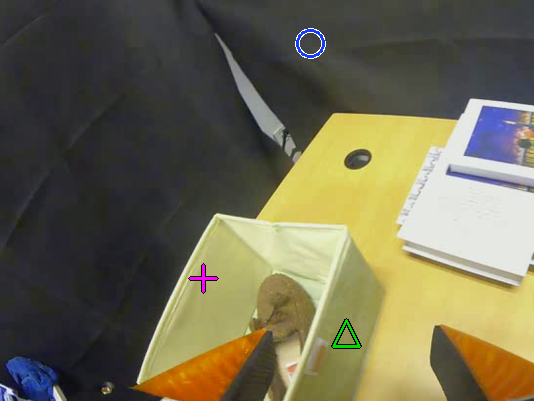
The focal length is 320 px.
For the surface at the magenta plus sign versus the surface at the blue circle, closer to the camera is the surface at the magenta plus sign.
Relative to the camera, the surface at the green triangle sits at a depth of 11.7 in.
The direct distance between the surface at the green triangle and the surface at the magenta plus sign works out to 7.8 in.
